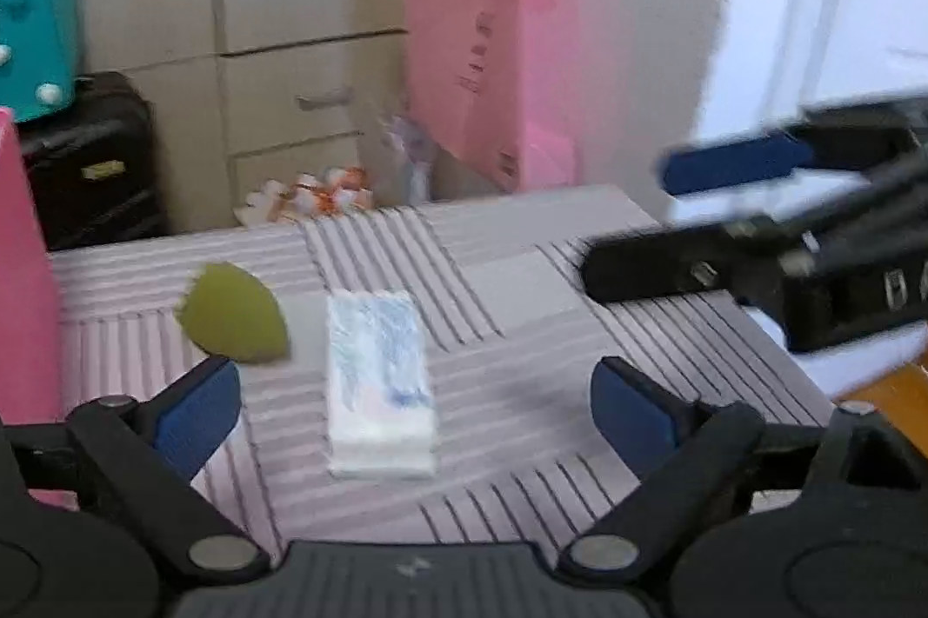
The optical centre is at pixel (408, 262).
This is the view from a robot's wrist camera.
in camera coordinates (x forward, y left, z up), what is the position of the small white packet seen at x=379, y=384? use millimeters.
(254, 12, -68)
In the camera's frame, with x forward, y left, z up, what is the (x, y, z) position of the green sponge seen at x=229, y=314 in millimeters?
(273, 78, -43)
